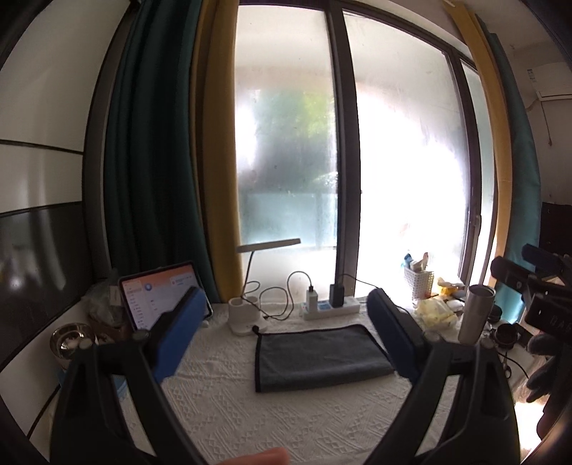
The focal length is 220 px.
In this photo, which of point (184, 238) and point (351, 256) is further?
point (351, 256)

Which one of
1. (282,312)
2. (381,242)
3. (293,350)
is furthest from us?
(381,242)

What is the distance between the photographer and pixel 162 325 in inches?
3.01

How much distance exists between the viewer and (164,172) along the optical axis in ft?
1.839

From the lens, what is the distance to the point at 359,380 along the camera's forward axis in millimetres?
367

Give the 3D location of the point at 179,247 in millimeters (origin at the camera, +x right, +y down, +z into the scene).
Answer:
(-329, 47, 630)

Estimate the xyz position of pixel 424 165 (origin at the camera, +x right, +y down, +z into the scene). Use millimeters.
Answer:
(646, -309, 829)

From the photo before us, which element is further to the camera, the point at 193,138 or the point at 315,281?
the point at 315,281

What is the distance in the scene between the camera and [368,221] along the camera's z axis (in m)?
0.835

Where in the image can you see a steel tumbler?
(476, 315)

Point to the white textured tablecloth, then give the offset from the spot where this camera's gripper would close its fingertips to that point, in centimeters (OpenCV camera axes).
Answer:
(286, 411), offset (0.4, 29.4, 17.1)

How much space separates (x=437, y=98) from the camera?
777mm

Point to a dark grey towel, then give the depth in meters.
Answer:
(322,352), 0.466 meters

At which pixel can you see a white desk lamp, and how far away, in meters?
(250, 318), 0.599 meters

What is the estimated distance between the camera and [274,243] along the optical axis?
1.521ft

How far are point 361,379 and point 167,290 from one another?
53.9 cm

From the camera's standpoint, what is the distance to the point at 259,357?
449mm

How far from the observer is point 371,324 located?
0.580 meters

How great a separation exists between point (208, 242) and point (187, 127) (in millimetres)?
344

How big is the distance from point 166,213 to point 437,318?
0.863m

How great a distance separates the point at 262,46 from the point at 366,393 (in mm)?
1185
